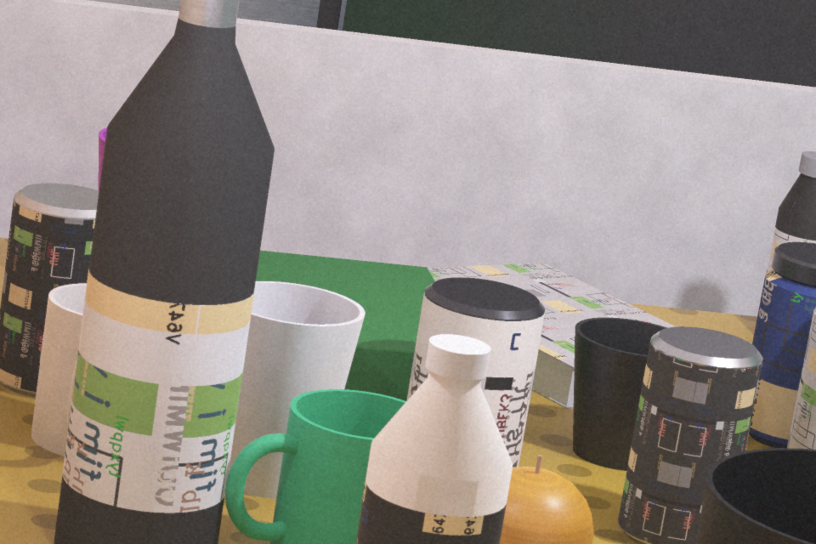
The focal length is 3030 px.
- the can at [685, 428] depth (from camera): 1.74 meters
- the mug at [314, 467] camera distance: 1.62 meters
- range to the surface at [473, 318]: 1.80 meters
